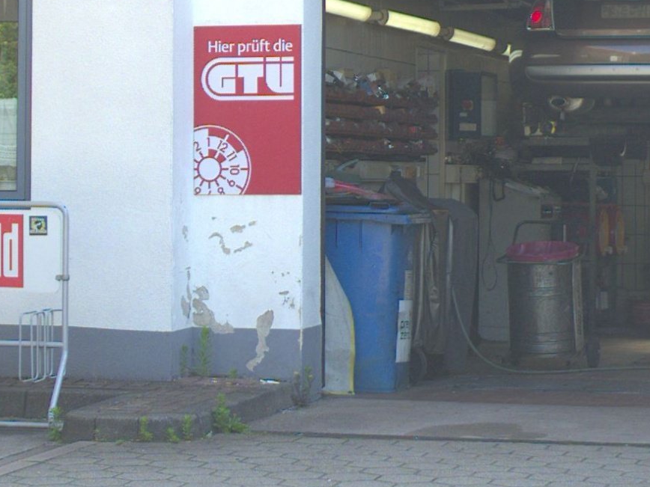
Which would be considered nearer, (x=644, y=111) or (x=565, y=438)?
(x=565, y=438)

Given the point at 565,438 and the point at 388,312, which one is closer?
the point at 565,438

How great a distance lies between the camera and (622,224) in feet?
65.7

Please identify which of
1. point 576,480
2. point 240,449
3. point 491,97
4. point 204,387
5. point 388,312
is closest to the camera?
point 576,480

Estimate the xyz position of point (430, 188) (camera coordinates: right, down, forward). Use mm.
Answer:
(693, -363, 16957)

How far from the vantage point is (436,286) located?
48.5 feet

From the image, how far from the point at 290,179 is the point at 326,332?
84 centimetres

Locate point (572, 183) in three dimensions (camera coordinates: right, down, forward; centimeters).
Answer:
(194, -46, 2006)

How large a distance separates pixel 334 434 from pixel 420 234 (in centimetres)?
206

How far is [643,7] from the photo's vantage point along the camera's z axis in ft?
51.1

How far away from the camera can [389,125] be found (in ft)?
51.8

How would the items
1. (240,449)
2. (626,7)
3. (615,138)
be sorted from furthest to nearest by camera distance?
1. (615,138)
2. (626,7)
3. (240,449)

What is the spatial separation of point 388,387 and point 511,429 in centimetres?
171

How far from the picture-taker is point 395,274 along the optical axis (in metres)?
14.3

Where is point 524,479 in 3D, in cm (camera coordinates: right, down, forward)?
(84, 99, 1084)

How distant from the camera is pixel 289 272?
13.7 meters

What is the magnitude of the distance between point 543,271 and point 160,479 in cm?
572

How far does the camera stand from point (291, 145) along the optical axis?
1368cm

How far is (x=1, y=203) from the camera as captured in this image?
13.9m

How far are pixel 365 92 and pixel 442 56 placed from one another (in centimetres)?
332

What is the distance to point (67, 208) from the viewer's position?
12614mm

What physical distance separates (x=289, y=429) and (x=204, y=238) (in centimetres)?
140

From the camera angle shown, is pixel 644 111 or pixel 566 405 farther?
pixel 644 111
